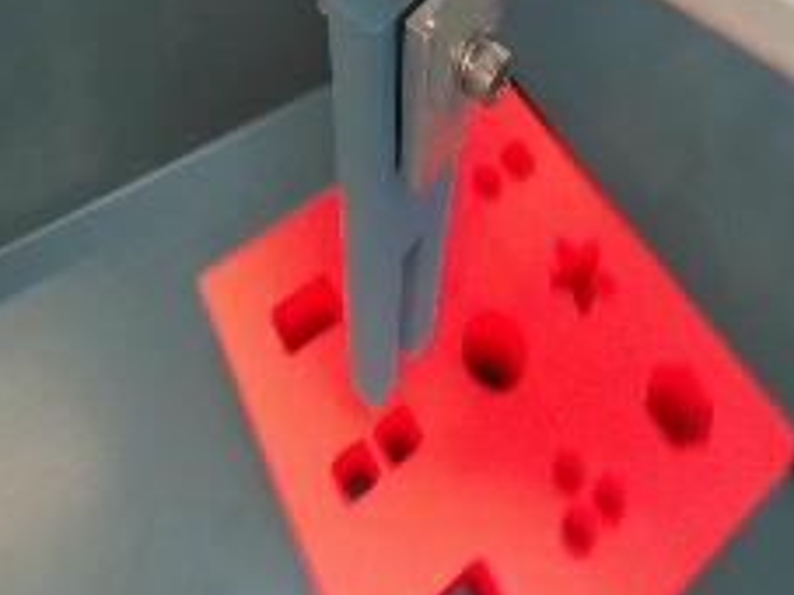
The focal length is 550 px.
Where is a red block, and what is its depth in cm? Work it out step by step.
Pixel: (571, 442)
Endpoints: (299, 542), (681, 295)
Span in pixels = sqrt((681 - 299)^2 + (542 - 295)^2) = 455 px
True span: about 22.8 cm
Distance = focal length * true span / span in pixels = 550 * 22.8 / 455 = 27.6 cm
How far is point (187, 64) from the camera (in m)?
0.382
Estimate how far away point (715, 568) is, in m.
0.290
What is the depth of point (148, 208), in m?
0.391
